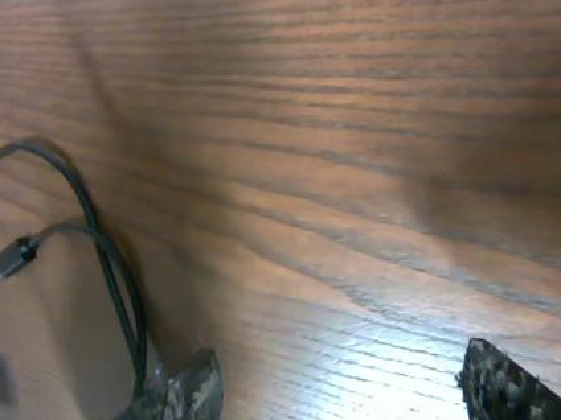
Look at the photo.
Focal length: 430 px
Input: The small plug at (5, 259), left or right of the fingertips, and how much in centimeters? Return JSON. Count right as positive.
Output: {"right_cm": -20.2}
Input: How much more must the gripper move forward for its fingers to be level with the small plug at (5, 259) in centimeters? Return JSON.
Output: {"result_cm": 15.9}
